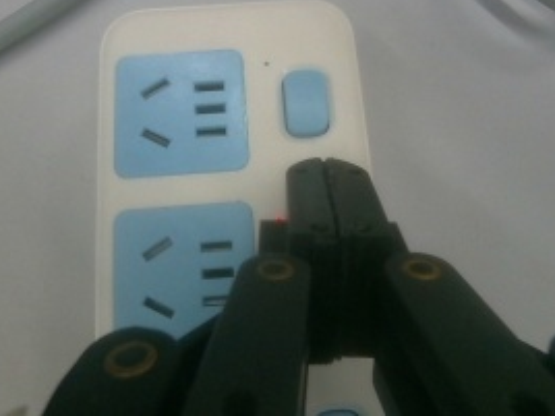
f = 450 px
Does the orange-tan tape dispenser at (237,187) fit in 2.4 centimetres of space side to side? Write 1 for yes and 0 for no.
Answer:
not in view
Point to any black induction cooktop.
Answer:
can't see any black induction cooktop
